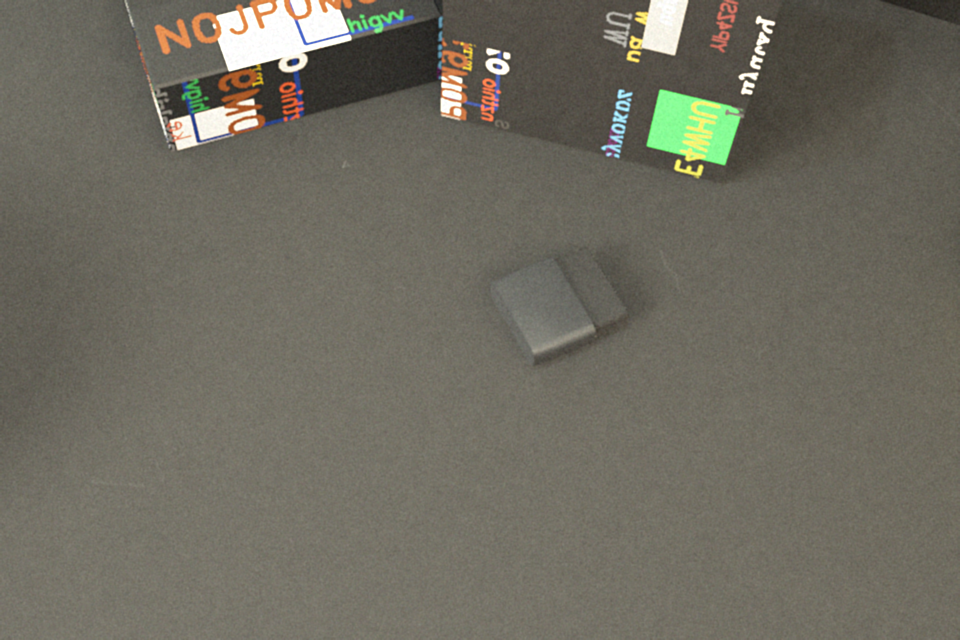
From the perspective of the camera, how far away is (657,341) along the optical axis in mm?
372

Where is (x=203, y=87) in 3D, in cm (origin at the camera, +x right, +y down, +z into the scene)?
(-7.8, -6.5, 37.9)

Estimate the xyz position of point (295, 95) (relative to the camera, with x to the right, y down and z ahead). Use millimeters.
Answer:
(-54, -66, 396)

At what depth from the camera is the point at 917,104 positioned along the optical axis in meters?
0.42

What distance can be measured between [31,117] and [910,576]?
11.02 inches

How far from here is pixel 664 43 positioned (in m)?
0.35

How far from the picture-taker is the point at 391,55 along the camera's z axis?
39.6 cm

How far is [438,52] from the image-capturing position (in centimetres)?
40.2

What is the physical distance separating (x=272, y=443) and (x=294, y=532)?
0.03 metres

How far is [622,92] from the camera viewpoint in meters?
0.38

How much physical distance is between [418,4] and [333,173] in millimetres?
55

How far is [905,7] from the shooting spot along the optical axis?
1.429 ft

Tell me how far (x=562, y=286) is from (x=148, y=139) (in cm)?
13.2

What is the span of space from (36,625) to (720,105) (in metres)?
0.22

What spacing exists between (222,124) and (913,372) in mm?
209

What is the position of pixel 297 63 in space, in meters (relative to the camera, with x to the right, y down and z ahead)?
(-0.052, -0.073, 0.384)

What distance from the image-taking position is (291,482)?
348mm

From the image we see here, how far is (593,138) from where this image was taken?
397 millimetres

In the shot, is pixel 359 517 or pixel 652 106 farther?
pixel 652 106

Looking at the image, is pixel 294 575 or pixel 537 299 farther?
pixel 537 299

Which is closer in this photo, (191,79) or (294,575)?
(294,575)
